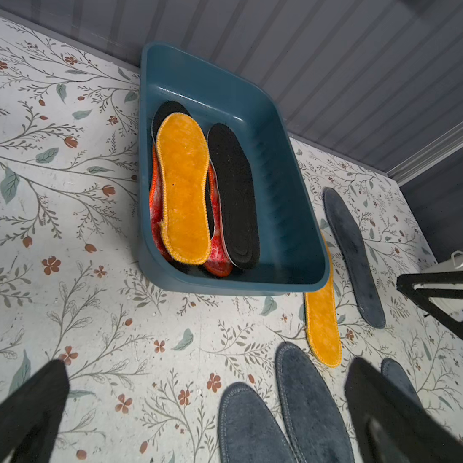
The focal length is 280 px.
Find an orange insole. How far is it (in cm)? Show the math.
Location: (181, 148)
Edges: (162, 190), (205, 187)
Size in pixels = √((205 − 162)² + (190 − 187)²) = 43 px
Physical size ≈ 5.5 cm
Depth = focal length × physical size ÷ size in pixels = 280 × 5.5 ÷ 43 = 35.8 cm
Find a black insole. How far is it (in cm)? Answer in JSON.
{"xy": [229, 162], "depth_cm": 43.0}
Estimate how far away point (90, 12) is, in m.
0.440
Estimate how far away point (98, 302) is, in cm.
27.4
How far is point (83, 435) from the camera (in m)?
0.223
